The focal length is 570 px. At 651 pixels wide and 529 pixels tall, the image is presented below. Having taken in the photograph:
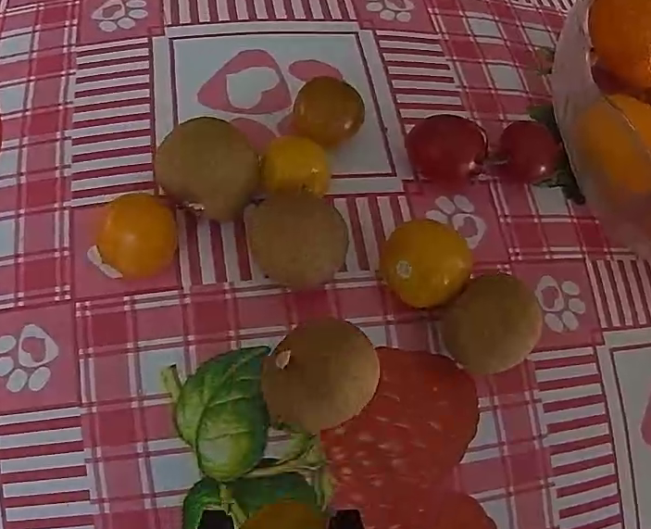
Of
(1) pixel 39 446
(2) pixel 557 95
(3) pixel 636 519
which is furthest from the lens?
(2) pixel 557 95

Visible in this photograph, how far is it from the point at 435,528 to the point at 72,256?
123 millimetres

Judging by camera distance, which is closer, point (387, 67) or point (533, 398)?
point (533, 398)

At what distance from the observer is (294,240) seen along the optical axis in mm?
140

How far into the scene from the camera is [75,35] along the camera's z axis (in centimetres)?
17.5

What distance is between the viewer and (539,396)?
156mm

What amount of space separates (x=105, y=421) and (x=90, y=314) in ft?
0.094

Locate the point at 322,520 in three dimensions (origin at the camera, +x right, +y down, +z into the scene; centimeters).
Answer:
(0.0, 5.3, 11.2)

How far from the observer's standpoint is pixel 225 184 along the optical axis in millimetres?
142

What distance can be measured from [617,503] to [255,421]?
0.114m

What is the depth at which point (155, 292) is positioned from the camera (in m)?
0.147

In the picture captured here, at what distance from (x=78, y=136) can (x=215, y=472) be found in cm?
10.7

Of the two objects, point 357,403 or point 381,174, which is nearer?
point 357,403

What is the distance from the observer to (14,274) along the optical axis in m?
0.141

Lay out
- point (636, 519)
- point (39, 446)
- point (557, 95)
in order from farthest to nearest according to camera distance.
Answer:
point (557, 95)
point (636, 519)
point (39, 446)

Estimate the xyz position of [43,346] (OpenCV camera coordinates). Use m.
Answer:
(-0.074, 0.019, 0.136)

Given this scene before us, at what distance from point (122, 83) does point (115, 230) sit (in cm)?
6.3

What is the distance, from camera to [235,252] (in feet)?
0.508

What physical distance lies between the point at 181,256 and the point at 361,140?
67 millimetres

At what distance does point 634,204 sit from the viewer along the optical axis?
0.151m

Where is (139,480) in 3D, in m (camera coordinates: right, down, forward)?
(-0.046, 0.052, 0.128)

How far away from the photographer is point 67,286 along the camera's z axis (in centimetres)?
14.3

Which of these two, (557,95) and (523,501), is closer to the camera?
(523,501)
